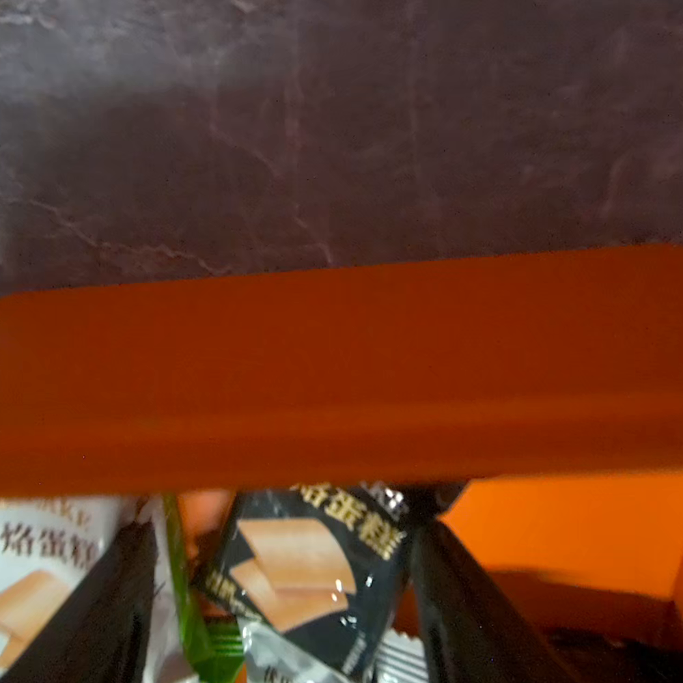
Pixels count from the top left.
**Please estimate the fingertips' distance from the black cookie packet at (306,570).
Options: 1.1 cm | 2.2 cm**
2.2 cm

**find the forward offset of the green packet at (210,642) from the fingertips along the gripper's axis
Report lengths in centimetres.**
0.9 cm

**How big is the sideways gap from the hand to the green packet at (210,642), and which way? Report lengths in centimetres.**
1.9 cm to the left

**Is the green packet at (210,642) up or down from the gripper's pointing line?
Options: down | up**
down

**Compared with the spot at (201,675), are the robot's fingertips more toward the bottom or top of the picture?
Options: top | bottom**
top

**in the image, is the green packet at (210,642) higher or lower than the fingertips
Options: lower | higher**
lower

